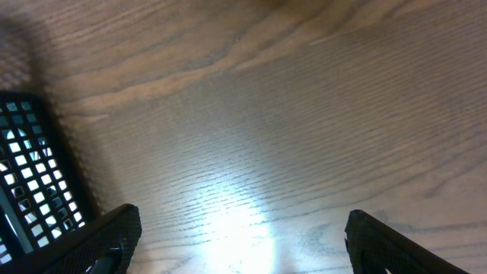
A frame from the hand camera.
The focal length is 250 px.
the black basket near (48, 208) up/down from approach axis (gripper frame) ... 8.4 centimeters down
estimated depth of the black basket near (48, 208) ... 22.6 centimeters
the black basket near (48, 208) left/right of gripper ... left
